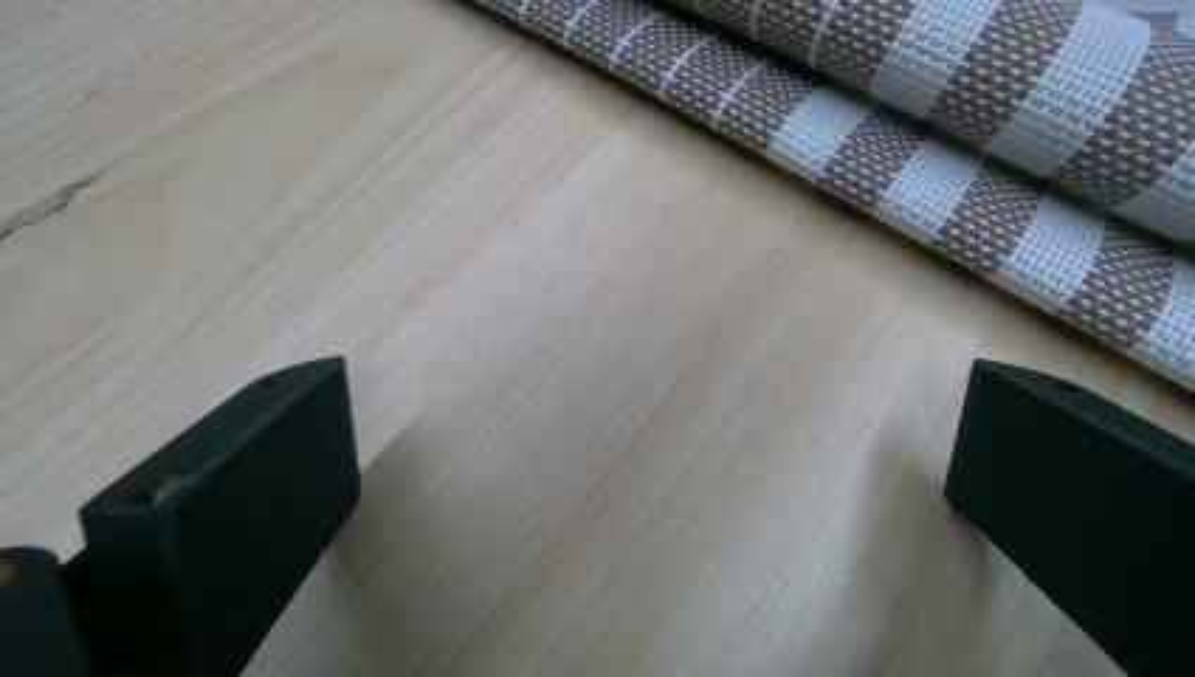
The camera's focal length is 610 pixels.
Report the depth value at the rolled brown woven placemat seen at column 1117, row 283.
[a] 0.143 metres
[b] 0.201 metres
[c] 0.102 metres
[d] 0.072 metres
c

